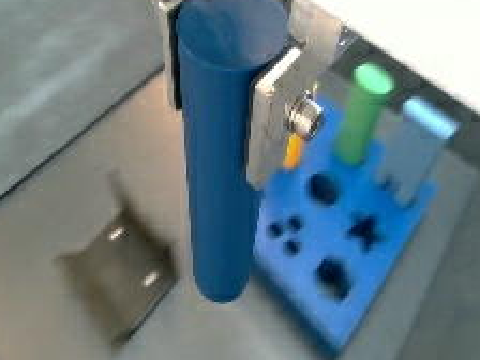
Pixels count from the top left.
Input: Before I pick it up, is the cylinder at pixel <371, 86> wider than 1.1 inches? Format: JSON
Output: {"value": true}
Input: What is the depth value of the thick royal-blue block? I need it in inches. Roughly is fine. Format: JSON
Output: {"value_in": 5}
